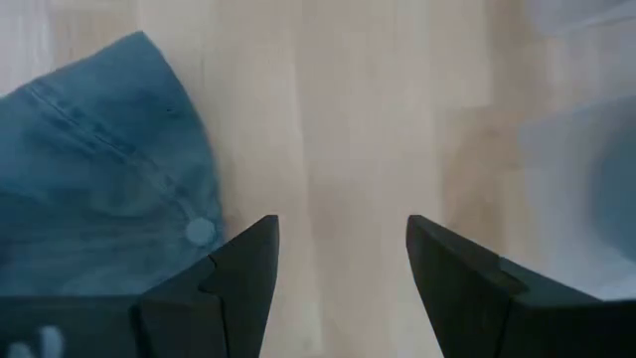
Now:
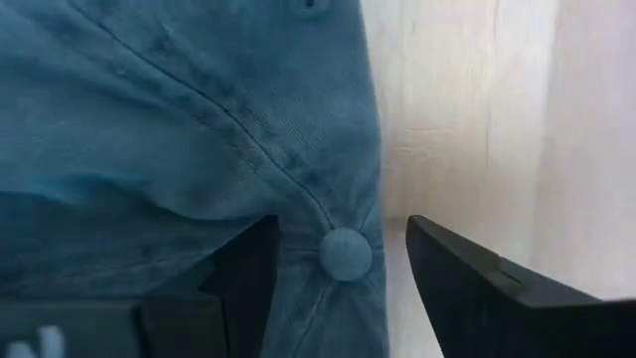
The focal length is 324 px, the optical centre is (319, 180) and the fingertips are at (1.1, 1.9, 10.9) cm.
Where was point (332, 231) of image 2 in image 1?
[194, 220]
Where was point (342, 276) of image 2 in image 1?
[200, 244]
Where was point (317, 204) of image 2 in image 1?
[185, 205]
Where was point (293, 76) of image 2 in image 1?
[165, 141]
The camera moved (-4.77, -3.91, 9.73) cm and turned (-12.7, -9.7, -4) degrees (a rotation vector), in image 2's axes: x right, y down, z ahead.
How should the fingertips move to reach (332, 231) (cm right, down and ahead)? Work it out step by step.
In image 1: (194, 220)
Lens distortion: small
Corrected for the turn = (194, 220) rotated by (12.7, 9.7, 4) degrees = (254, 141)
Disparity in y = 141 - 231 = -90 px
Pixels from centre = 141 - 180 = -39 px
Depth = (focal length · move down - pixels from centre · move ahead) / disparity = (324 · (-3.91) - (-39) · 9.73) / (-90) = (-1266.84 - (-379.47)) / (-90) = -887.37 / (-90) = 9.9 cm
Right of the camera = (x - centre x) · depth / focal length = (332 - 319) · 9.9 / 324 = 0.4 cm
Down from the camera = (y - centre y) · depth / focal length = (231 - 180) · 9.9 / 324 = 1.6 cm
Offset = (right, down, depth) - fingertips = (0.4, 1.6, 9.9) - (1.1, 1.9, 10.9) = (-0.7, -0.3, -1.0) cm
Between the fingers? yes
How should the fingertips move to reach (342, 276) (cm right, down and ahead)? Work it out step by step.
In image 1: (200, 244)
Lens distortion: small
Corrected for the turn = (200, 244) rotated by (12.7, 9.7, 4) degrees = (259, 164)
Disparity in y = 164 - 276 = -112 px
Pixels from centre = 164 - 180 = -16 px
Depth = (focal length · move down - pixels from centre · move ahead) / disparity = (324 · (-3.91) - (-16) · 9.73) / (-112) = (-1266.84 - (-155.68)) / (-112) = -1111.16 / (-112) = 9.9 cm
Right of the camera = (x - centre x) · depth / focal length = (342 - 319) · 9.9 / 324 = 0.7 cm
Down from the camera = (y - centre y) · depth / focal length = (276 - 180) · 9.9 / 324 = 2.9 cm
Offset = (right, down, depth) - fingertips = (0.7, 2.9, 9.9) - (1.1, 1.9, 10.9) = (-0.4, 1.0, -1.0) cm
Between the fingers? yes
